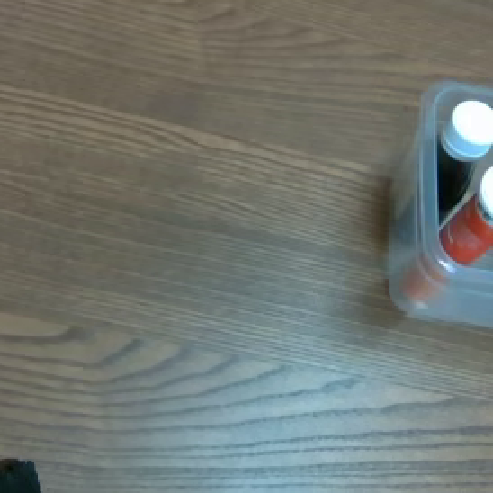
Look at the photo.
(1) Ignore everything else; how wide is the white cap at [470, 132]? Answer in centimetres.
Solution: 2.7
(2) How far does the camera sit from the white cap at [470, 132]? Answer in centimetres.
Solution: 32.9
